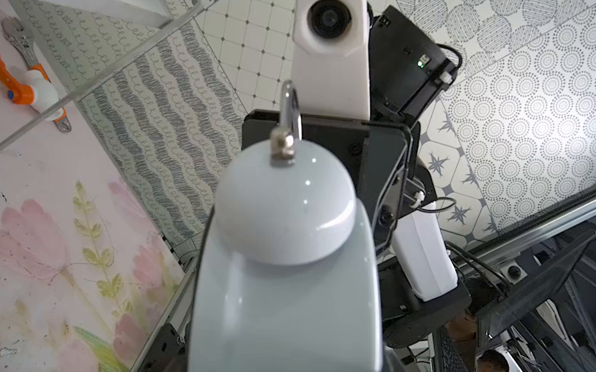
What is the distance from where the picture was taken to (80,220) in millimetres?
542

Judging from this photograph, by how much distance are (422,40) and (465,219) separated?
61.5 cm

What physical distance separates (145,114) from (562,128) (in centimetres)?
83.2

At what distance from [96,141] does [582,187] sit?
3.167 ft

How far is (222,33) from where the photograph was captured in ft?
2.253

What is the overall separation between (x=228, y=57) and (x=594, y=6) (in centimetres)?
66.7

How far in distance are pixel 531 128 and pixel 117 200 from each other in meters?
0.797

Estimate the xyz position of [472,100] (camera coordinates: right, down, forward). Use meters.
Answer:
(0.335, -0.156, 0.711)

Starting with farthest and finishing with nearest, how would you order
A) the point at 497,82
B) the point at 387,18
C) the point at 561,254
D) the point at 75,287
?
1. the point at 497,82
2. the point at 561,254
3. the point at 75,287
4. the point at 387,18

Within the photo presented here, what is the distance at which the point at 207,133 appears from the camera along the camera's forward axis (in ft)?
2.434

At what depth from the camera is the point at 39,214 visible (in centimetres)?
48.0

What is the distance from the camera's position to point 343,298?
0.273ft

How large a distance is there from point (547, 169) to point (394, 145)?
0.709 meters

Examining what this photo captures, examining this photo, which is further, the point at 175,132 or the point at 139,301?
the point at 175,132

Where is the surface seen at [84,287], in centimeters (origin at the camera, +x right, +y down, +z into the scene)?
(-29.6, 13.1, 49.7)

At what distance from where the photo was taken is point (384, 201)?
0.714 ft

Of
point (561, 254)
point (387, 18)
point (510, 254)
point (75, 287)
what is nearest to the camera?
point (387, 18)

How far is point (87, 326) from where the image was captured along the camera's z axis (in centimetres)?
47.5

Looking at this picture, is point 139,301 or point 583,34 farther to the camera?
point 583,34

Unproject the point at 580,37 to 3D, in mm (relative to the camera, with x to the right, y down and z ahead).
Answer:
(511, -256, 674)

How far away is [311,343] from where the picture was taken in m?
0.079

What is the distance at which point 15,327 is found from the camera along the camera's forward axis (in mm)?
388

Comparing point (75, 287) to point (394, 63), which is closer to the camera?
point (394, 63)
